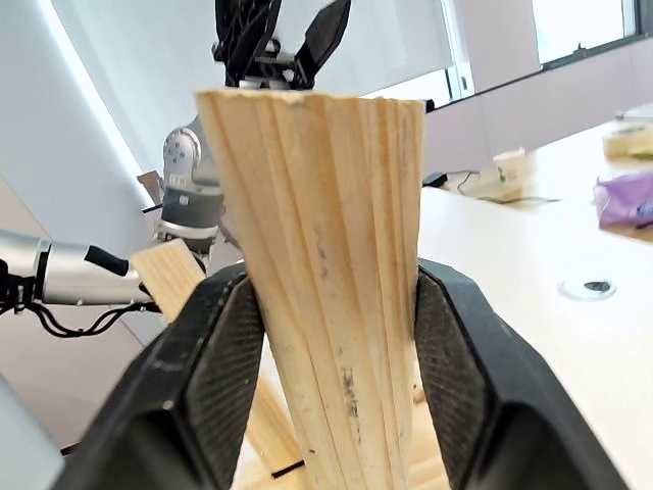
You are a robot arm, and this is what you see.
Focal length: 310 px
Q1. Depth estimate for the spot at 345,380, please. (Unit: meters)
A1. 0.085 m

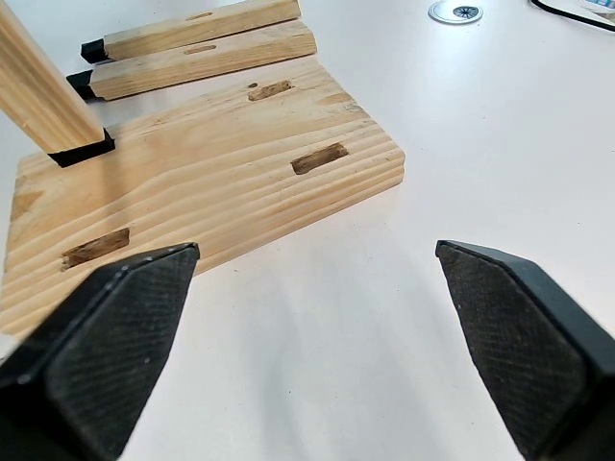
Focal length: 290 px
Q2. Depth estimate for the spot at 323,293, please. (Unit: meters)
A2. 0.165 m

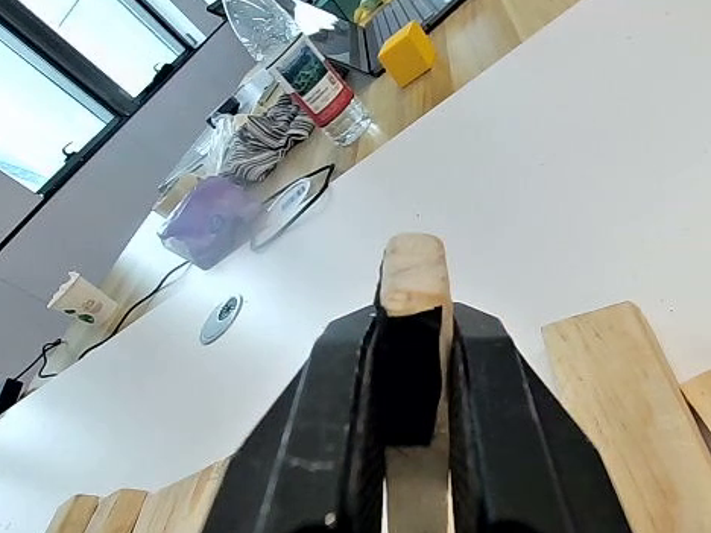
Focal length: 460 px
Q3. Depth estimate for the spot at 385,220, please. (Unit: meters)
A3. 0.372 m

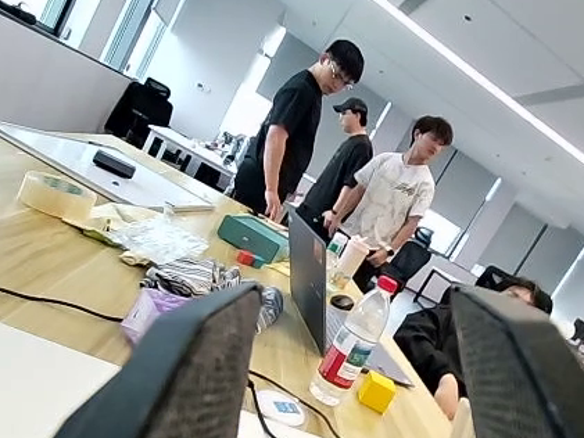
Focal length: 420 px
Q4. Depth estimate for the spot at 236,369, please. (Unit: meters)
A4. 0.086 m

